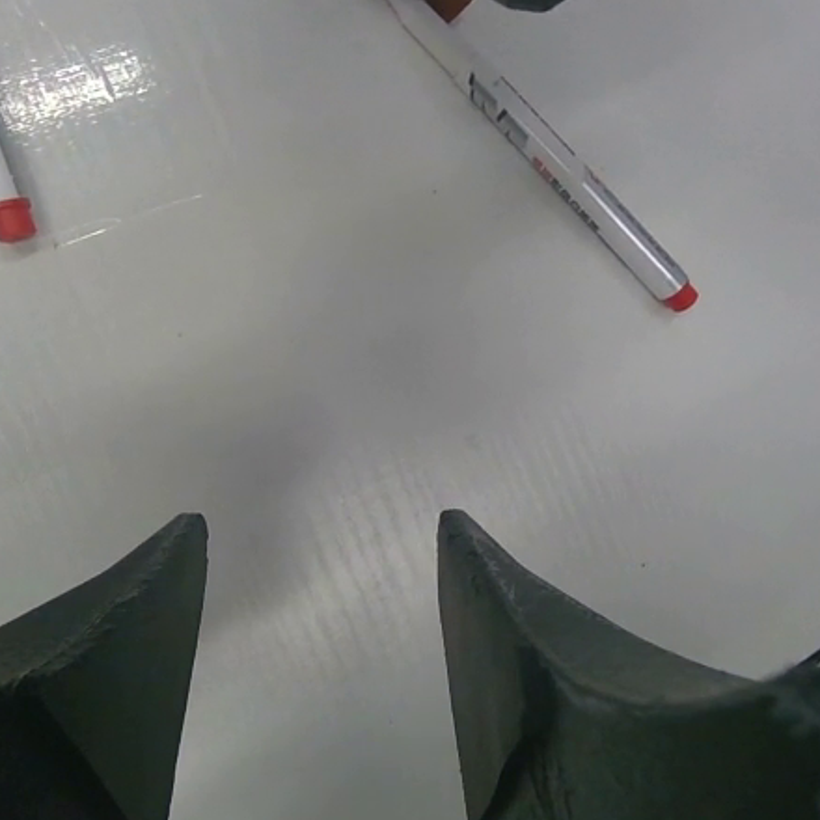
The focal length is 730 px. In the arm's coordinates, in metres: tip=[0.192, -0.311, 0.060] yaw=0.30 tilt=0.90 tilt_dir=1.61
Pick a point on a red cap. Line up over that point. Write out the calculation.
Red cap: pixel (10, 217)
Where the gripper would land: (275, 504)
Error right in the image ≈ -0.064 m
Error up in the image ≈ 0.067 m
Image right, in the arm's axes = (cos(yaw), sin(yaw)) = (cos(0.30), sin(0.30)) = (0.955, 0.296)
Image up, in the arm's axes = (-sin(yaw), cos(yaw)) = (-0.296, 0.955)
Move = error right × image right + error up × image up = -0.064 × (0.955, 0.296) + 0.067 × (-0.296, 0.955) = (-0.081, 0.045) m
Target = tip + move = (0.192, -0.311) + (-0.081, 0.045) = (0.111, -0.266) m
Length of the move = √((-0.081)² + 0.045²) = 0.093 m
Lined up before the move (within 0.02 m)? 0.093 ≥ 0.02, so no
